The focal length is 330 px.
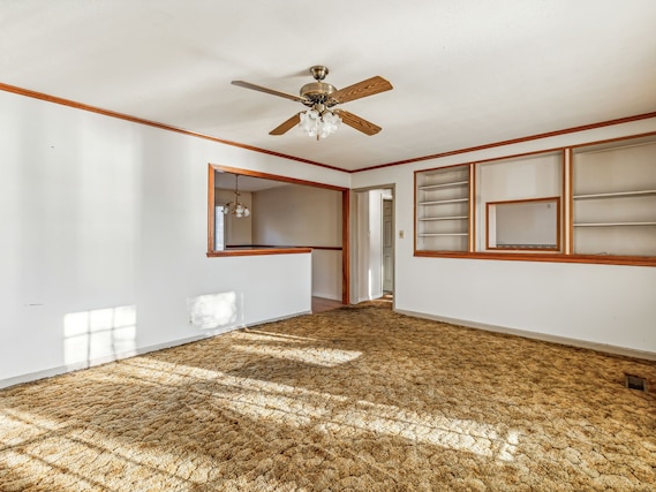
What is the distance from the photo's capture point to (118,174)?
331cm

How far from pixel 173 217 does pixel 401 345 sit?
2877 millimetres

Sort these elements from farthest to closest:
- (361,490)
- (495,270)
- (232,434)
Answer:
(495,270) → (232,434) → (361,490)

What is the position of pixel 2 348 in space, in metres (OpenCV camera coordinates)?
(-2.54, 0.80, 2.71)

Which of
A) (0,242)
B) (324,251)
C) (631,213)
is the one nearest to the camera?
(0,242)

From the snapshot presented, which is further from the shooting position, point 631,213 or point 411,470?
point 631,213

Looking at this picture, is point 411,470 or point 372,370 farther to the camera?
point 372,370

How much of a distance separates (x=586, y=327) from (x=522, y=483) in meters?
2.74

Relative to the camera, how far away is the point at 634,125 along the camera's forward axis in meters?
3.23

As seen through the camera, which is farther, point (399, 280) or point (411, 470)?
point (399, 280)

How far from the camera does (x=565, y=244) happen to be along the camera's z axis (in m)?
3.66

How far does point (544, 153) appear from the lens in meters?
3.87

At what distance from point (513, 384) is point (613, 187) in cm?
259

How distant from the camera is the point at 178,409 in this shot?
7.49ft

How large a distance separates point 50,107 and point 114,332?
207 centimetres

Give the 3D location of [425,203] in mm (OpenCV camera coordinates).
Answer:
(1529, -662, 5068)

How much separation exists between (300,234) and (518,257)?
172 inches

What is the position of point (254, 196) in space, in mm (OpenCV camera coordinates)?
(-1859, -1263, 8523)

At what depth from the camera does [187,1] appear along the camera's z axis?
1.72 m

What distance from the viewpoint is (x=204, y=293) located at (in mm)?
3970

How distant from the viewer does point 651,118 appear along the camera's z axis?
3138 millimetres

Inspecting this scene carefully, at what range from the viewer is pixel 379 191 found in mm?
6475

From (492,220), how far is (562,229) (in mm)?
913
